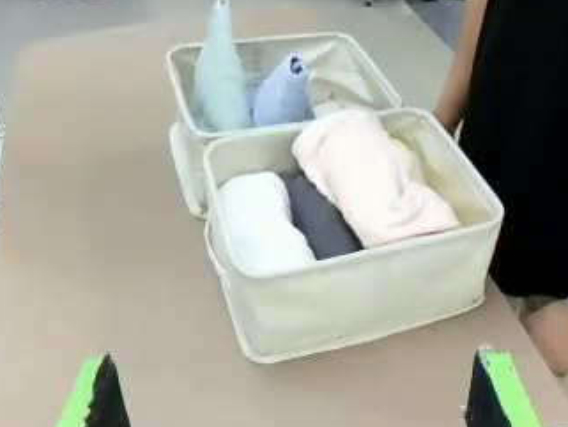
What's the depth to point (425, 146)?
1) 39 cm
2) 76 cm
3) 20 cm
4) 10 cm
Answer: 2)
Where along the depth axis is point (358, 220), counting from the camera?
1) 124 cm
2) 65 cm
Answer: 2)
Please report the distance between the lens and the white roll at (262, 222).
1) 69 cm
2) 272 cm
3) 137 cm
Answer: 1)
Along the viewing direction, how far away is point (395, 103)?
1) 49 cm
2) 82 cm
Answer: 2)
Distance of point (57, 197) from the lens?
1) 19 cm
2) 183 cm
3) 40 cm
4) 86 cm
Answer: 4)
